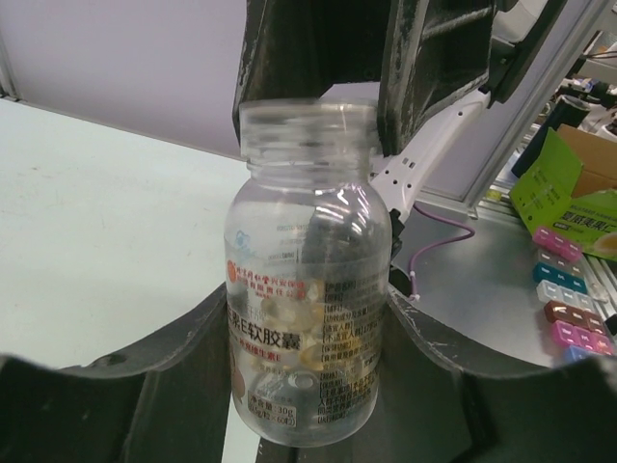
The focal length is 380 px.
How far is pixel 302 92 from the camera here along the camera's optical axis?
15.5cm

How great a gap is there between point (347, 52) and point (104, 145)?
27.00 inches

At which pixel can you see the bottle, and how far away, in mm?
[308,242], 100 mm

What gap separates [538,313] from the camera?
25.42 inches

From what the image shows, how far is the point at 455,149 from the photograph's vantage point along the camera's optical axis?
780 mm

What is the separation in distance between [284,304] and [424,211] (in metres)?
0.719

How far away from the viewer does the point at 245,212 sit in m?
0.106

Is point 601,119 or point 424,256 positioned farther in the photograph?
point 601,119

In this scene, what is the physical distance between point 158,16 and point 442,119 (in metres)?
0.534

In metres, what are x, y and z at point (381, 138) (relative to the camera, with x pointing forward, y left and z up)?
(0.107, -0.020, 0.027)

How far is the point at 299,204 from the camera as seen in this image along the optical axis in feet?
0.332

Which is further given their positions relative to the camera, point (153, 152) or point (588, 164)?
point (588, 164)

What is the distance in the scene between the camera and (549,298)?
0.656 metres

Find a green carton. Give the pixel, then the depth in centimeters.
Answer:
(569, 184), 72.6 centimeters

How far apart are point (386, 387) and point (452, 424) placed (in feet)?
0.174

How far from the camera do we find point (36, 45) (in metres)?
0.719

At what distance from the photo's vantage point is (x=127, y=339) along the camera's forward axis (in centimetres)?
45.6

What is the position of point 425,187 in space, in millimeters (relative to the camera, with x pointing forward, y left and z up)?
(843, -255, 105)

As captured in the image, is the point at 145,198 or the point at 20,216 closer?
the point at 20,216
